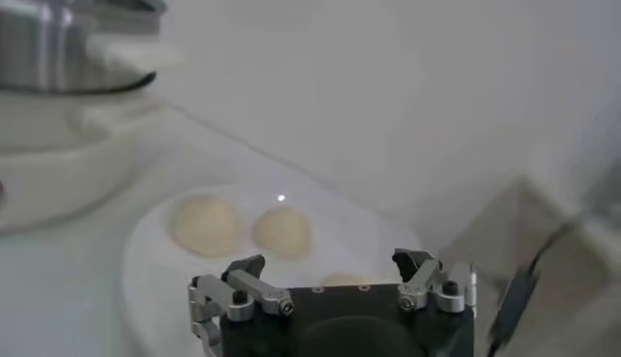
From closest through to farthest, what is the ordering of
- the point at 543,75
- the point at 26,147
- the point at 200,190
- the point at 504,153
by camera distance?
the point at 26,147, the point at 200,190, the point at 543,75, the point at 504,153

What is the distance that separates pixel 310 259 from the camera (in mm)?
456

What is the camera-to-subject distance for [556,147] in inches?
22.12

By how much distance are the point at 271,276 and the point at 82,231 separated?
0.211m

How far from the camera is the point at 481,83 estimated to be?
0.542 metres

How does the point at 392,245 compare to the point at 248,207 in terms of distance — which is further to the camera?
the point at 392,245

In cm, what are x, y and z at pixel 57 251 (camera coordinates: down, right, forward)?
(6.5, -24.5, 30.3)

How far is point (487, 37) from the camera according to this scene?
0.511m

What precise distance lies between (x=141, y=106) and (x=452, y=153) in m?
0.520

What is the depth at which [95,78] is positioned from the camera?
27.2 cm

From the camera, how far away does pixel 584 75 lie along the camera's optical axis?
1.667 ft

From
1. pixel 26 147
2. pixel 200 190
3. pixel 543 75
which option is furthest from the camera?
pixel 543 75

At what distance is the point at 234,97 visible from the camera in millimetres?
638

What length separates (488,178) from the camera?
0.609 metres

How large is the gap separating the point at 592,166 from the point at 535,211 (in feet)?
0.413

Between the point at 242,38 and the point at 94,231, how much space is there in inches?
16.35

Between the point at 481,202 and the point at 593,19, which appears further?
the point at 481,202

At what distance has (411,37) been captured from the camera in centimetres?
53.2

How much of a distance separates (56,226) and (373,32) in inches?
20.52

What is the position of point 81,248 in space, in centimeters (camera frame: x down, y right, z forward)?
(6.5, -23.2, 31.8)

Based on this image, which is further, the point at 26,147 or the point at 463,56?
the point at 463,56

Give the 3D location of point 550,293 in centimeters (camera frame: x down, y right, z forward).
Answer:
(17.2, 37.5, 49.9)

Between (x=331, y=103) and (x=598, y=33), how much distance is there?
16.70 inches
